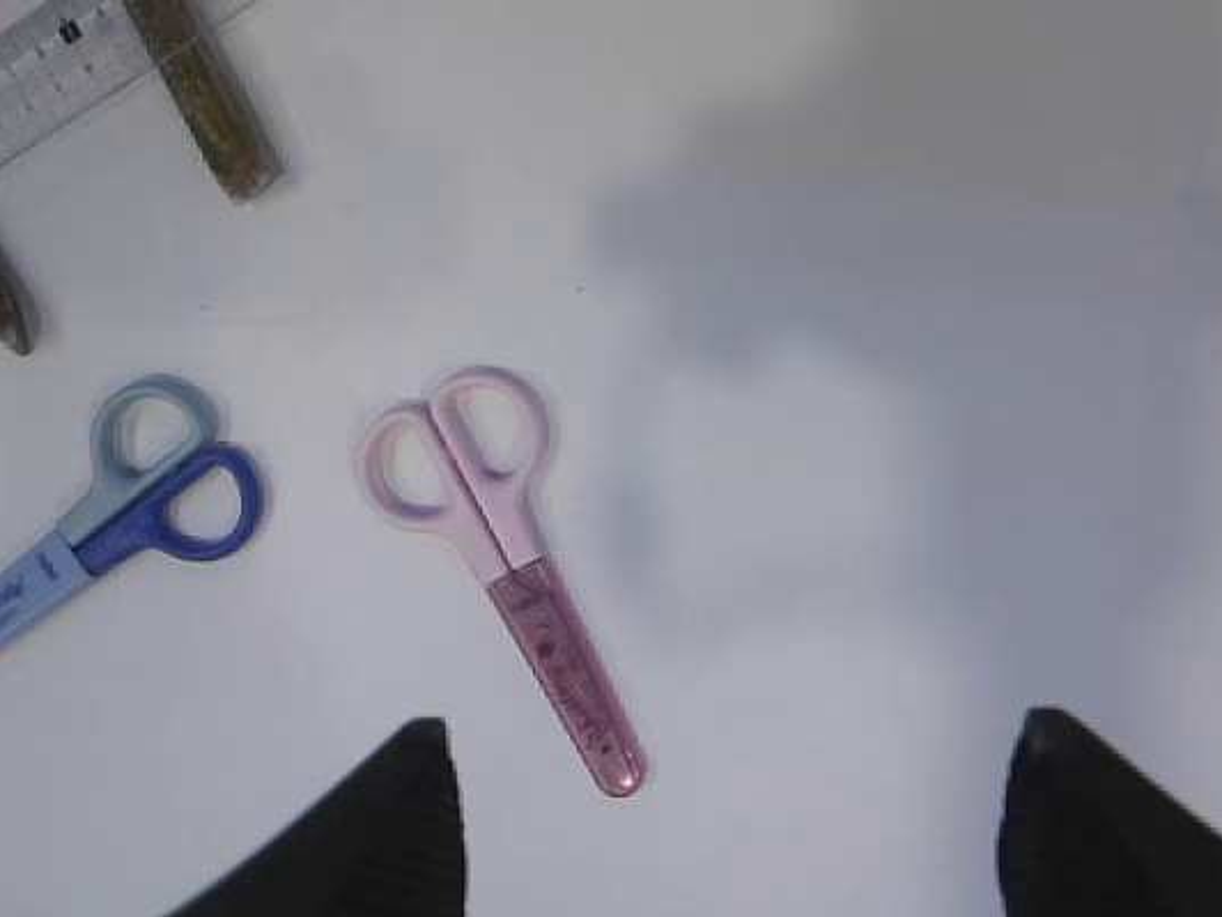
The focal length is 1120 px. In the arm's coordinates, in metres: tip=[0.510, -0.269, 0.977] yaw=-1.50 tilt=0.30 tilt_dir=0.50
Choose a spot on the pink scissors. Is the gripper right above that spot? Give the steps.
Pink scissors: pixel (515, 603)
Going straight down, the gripper lands at: (802, 497)
Error right in the picture ≈ -0.078 m
Error up in the picture ≈ -0.030 m
Picture right, in the arm's axes = (cos(yaw), sin(yaw)) = (cos(-1.50), sin(-1.50)) = (0.071, -0.997)
Picture up, in the arm's axes = (-sin(yaw), cos(yaw)) = (0.997, 0.071)
Move = error right · picture right + error up · picture up = -0.078 · (0.071, -0.997) + (-0.030) · (0.997, 0.071) = (-0.035, 0.076) m
New position = tip + move = (0.510, -0.269) + (-0.035, 0.076) = (0.475, -0.193) m
Length of the move = √((-0.035)² + 0.076²) = 0.084 m
Lined up (within 0.02 m)? 0.084 ≥ 0.02, so no
